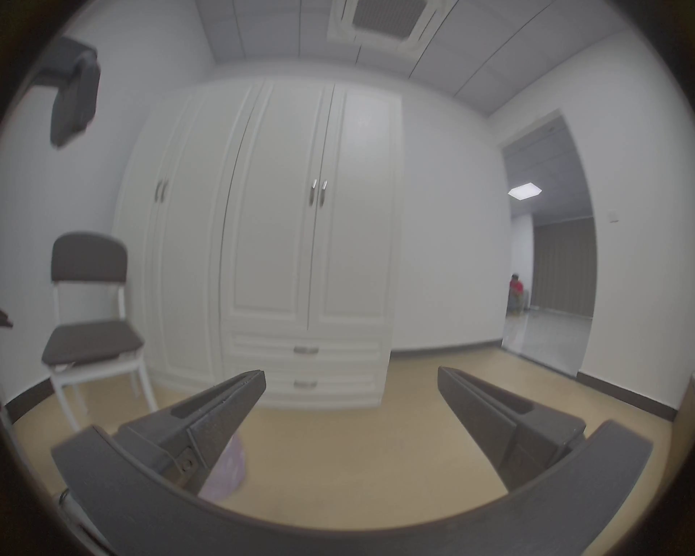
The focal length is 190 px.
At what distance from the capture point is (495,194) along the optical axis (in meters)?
1.595

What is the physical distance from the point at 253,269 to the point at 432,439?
1088 millimetres

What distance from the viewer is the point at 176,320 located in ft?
2.243

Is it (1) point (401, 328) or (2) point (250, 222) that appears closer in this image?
(2) point (250, 222)

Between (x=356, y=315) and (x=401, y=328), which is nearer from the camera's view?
(x=356, y=315)

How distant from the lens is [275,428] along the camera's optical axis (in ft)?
2.154

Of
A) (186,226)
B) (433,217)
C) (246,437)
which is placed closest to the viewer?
(246,437)

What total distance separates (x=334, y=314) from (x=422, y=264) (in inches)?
38.10

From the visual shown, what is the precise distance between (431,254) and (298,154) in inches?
48.53

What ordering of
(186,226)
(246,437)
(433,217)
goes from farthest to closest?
(433,217) > (186,226) > (246,437)

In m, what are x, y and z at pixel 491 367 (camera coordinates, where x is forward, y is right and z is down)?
(1.276, 1.244, 0.766)

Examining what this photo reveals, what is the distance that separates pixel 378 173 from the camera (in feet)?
2.664

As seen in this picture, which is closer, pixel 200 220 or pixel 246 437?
pixel 246 437

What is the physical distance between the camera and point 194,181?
26.05 inches

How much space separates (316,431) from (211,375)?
1.869ft

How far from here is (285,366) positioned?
787 millimetres

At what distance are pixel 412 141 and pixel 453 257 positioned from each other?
1.107 meters

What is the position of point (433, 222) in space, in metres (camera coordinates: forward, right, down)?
(1.460, 0.724, -0.469)

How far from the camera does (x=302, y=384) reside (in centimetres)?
80.6

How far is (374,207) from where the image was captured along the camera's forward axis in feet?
2.682

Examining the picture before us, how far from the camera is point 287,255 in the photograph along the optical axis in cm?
76.6

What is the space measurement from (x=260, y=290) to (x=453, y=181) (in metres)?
1.803

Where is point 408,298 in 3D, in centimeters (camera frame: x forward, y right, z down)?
(146.3, 49.1, 16.6)
